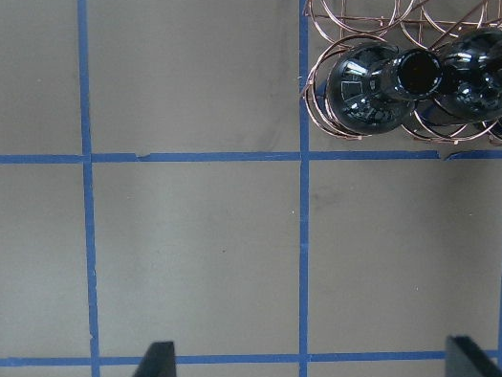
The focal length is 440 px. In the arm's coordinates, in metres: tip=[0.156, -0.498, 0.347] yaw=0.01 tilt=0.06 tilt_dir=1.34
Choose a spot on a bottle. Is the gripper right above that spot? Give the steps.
Bottle: at (375, 83)
Spot straight below the gripper: (282, 223)
Gap right in the picture ≈ 0.059 m
Gap up in the picture ≈ 0.120 m
Picture right, in the arm's axes = (cos(yaw), sin(yaw)) = (cos(0.01), sin(0.01)) = (1.000, 0.010)
Picture up, in the arm's axes = (-sin(yaw), cos(yaw)) = (-0.010, 1.000)
Move = gap right × picture right + gap up × picture up = 0.059 × (1.000, 0.010) + 0.120 × (-0.010, 1.000) = (0.058, 0.121) m
Goal = tip + move = (0.156, -0.498) + (0.058, 0.121) = (0.214, -0.377) m
Distance to move = √(0.058² + 0.121²) = 0.134 m
Lined up (within 0.02 m)? 0.134 ≥ 0.02, so no
